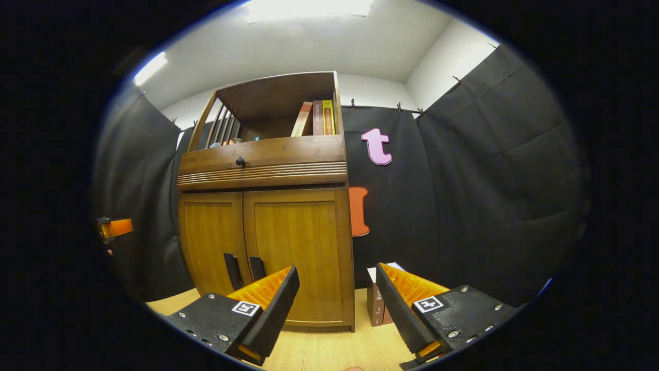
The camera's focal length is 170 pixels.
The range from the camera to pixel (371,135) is 1.13 m.
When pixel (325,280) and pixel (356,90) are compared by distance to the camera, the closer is pixel (325,280).
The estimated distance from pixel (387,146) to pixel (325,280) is 1.06 m.
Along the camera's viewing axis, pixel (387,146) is 1.12 m out.
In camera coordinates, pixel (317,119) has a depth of 0.70 m.
